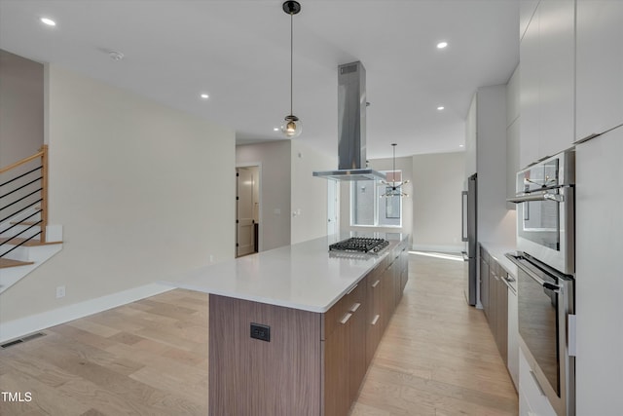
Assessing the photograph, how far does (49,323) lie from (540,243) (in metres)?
4.30

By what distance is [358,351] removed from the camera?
1.85 metres

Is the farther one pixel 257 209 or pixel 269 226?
pixel 257 209

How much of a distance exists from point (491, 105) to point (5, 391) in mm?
5276

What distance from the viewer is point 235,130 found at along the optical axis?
5.50m

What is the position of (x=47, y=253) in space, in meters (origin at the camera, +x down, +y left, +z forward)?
(0.48, 2.80, 2.94)

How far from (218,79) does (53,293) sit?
3010 millimetres

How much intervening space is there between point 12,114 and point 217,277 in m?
4.17

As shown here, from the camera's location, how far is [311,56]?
2.78 meters

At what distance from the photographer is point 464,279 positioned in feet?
14.9

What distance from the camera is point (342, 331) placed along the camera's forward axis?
4.97 feet

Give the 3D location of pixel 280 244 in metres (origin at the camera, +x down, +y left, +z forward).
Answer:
(0.84, 0.72, 6.49)

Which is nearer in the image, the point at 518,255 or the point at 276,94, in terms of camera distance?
the point at 518,255

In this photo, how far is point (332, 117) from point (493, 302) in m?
3.53

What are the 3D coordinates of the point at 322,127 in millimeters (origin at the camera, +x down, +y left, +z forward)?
(-1569, -217, 5387)

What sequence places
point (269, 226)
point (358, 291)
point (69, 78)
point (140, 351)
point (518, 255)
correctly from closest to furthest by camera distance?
point (518, 255), point (358, 291), point (140, 351), point (69, 78), point (269, 226)

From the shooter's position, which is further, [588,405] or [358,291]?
[358,291]

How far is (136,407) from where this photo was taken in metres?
1.81

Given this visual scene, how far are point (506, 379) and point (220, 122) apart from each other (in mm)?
5143

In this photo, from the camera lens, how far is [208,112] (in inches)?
177

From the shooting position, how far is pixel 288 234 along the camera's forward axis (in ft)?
20.9

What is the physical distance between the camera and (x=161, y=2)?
2072mm

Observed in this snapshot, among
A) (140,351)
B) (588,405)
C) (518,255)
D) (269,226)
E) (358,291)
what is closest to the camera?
(588,405)
